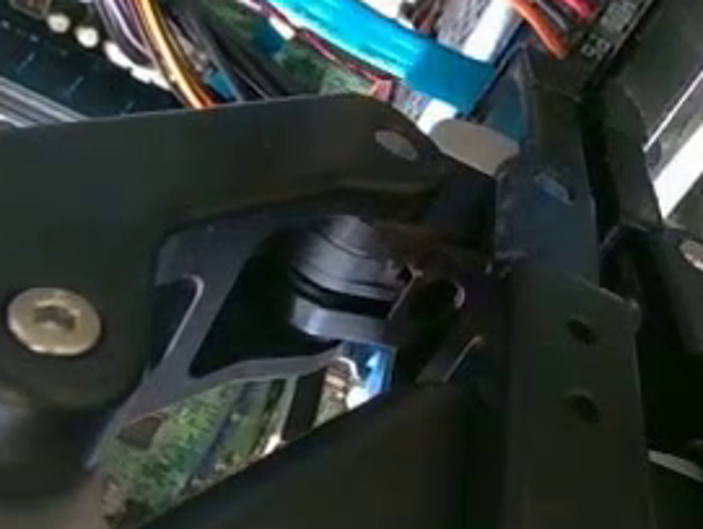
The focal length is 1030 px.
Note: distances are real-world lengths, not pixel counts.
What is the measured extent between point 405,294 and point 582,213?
2.4 centimetres

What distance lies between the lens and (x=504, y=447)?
78 mm

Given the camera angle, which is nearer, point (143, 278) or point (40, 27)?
point (143, 278)

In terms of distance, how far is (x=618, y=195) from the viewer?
5.32 inches

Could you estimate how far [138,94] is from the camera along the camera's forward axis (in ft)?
1.050

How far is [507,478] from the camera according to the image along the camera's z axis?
7.5 centimetres

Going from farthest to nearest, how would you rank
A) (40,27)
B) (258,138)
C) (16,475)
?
1. (40,27)
2. (258,138)
3. (16,475)

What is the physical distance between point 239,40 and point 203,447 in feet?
0.684

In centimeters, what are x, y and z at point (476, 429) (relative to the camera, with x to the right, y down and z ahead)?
(1.0, 1.4, 8.6)

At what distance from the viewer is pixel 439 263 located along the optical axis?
113 millimetres

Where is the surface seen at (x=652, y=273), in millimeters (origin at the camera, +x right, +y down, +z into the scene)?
(37, 1, 123)

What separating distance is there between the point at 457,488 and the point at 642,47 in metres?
0.098

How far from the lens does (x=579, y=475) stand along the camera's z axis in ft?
0.254

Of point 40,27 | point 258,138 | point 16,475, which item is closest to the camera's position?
point 16,475

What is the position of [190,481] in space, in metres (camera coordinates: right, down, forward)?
(-0.064, 0.088, 0.443)

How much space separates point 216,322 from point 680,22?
0.288 ft

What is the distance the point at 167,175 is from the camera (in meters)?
0.096

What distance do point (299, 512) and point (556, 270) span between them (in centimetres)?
3.8

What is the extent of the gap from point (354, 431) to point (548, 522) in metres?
0.018

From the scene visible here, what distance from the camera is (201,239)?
0.095 m

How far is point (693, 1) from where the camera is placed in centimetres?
14.9

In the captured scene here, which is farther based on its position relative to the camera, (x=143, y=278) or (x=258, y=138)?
(x=258, y=138)
